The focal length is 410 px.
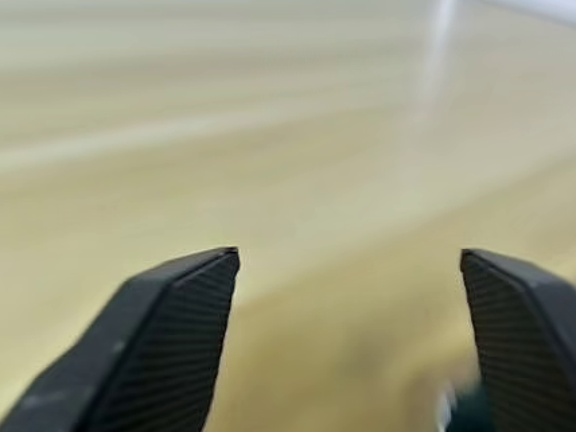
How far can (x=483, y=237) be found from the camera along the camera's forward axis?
0.551 ft

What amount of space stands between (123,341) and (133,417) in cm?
1.1

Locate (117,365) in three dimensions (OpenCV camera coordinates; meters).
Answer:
(-0.023, 0.020, 0.060)

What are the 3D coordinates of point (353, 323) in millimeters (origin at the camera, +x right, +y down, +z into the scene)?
(21, 35, 132)

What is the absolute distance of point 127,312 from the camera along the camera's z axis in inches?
2.68

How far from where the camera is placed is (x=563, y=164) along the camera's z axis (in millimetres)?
225

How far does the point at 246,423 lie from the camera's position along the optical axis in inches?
4.26

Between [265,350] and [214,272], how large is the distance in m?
0.045

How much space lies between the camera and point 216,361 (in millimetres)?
92

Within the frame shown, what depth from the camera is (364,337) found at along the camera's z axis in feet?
0.420

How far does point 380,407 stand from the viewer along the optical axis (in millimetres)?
111

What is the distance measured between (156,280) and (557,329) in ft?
0.217

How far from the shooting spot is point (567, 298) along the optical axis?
0.063 meters

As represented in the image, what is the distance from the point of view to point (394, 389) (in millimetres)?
115

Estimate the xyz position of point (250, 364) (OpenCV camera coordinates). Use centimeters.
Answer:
(-1.0, 4.3, 12.1)
